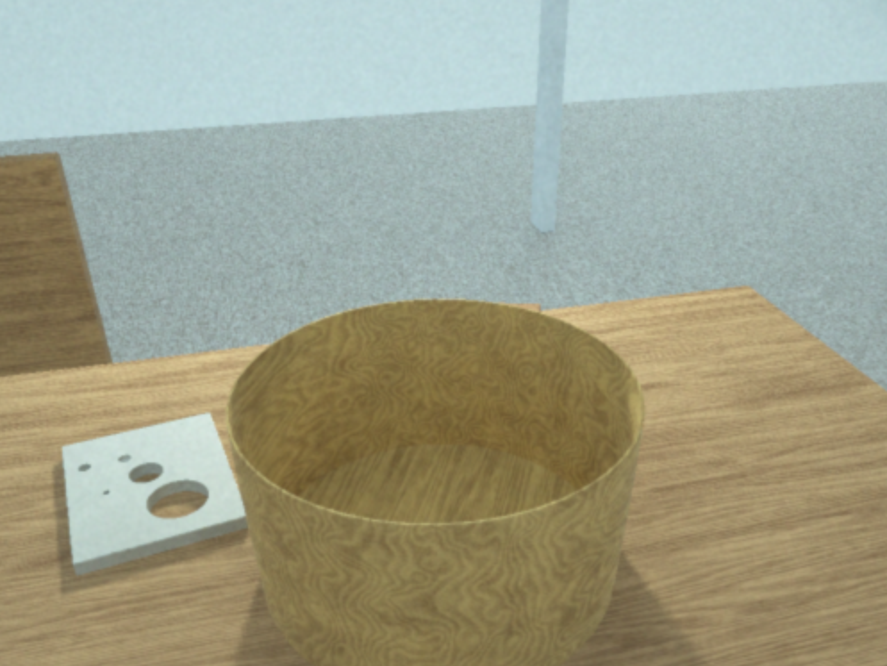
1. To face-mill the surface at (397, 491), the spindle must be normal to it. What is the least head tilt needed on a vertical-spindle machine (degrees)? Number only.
0
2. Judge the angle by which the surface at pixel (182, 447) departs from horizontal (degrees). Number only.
0
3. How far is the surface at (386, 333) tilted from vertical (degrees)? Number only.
1
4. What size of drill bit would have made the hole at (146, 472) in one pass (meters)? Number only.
0.021
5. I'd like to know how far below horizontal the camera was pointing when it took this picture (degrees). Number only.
28
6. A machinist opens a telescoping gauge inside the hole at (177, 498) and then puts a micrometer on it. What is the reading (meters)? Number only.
0.037
